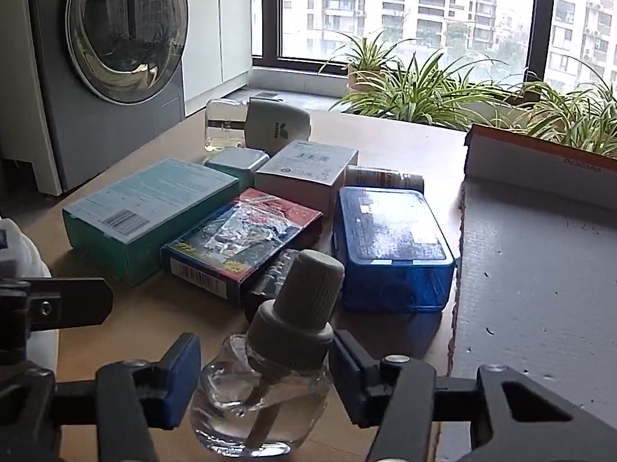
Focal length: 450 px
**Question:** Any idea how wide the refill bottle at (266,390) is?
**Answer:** 31 millimetres

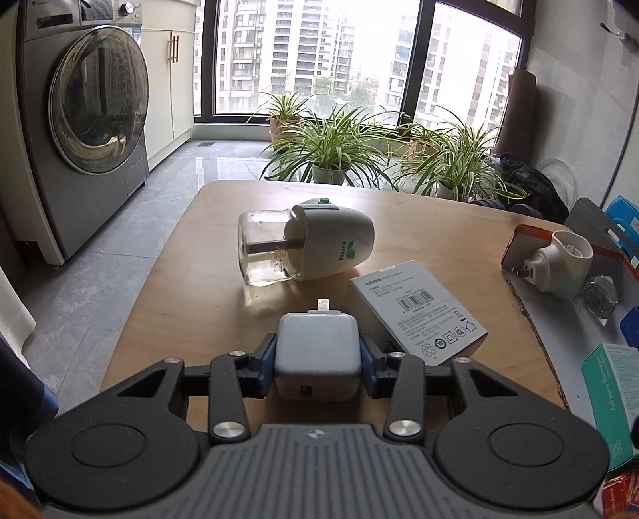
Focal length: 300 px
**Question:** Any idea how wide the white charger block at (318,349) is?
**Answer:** 37 millimetres

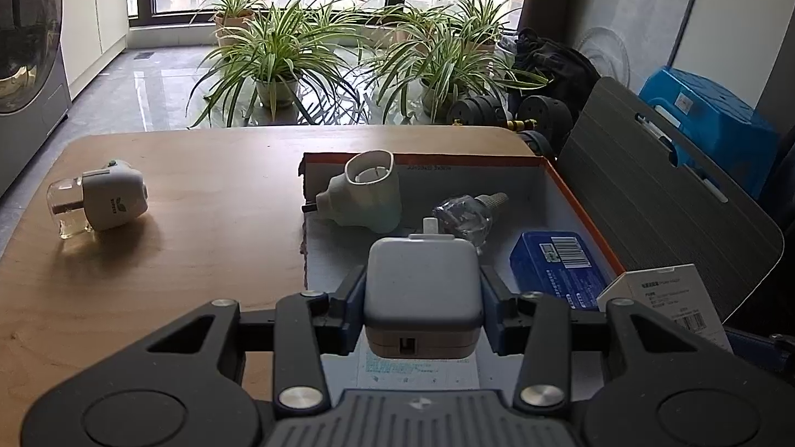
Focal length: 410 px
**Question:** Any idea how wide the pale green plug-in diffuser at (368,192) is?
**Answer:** 67 millimetres

